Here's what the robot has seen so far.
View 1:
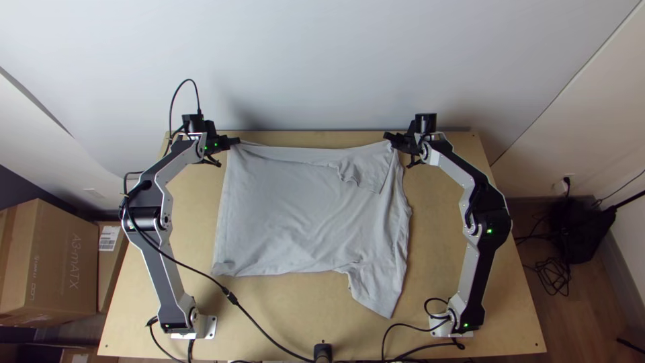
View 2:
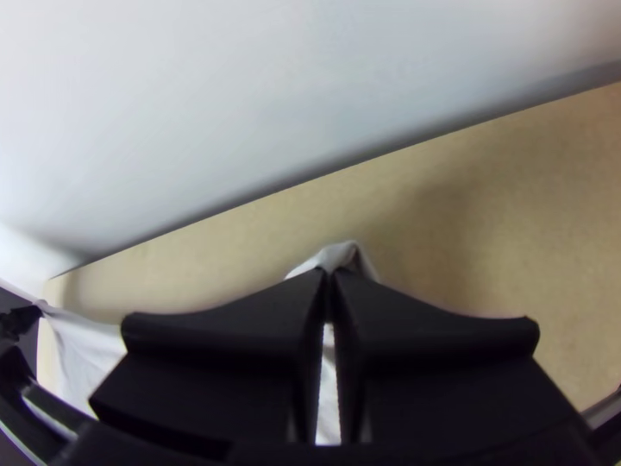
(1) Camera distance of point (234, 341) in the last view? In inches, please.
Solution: 1.6 inches
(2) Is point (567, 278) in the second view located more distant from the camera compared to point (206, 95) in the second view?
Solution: nope
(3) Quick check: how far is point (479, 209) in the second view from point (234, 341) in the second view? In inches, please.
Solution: 5.9 inches
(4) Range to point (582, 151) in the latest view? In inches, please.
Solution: 4.6 inches
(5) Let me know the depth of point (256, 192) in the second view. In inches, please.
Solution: 10.7 inches
